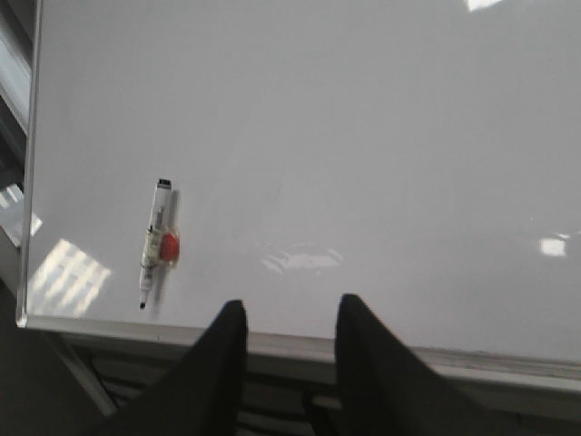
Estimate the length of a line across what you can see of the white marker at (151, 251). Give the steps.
True span ≈ 13.7 cm
Edges: (140, 308), (165, 180)
Span in pixels = √((165 - 140)² + (308 - 180)²) = 130 px
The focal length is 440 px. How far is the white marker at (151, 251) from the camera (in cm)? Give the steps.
Depth = focal length · true span / span in pixels = 440 · 13.7 / 130 = 46.4 cm
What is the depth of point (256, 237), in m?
0.409
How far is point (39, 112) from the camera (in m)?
0.652
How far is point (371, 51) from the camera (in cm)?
35.4
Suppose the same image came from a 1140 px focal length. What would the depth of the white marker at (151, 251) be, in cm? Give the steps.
Depth = focal length · true span / span in pixels = 1140 · 13.7 / 130 = 120.1 cm
